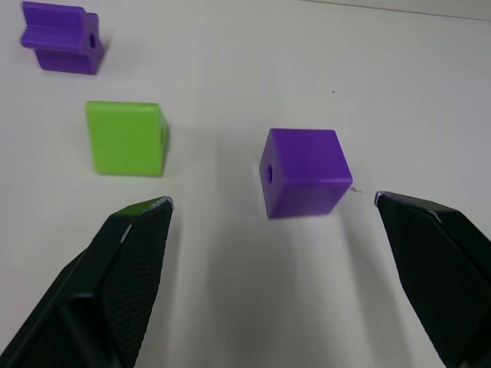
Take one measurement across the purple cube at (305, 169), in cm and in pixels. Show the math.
Real size ≈ 3.8 cm
Endpoints: (302, 129), (309, 216)
Apparent size = √((309 - 302)² + (216 - 129)²) = 87 px
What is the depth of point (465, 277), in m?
0.063
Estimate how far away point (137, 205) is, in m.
0.088
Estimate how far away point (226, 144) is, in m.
0.159
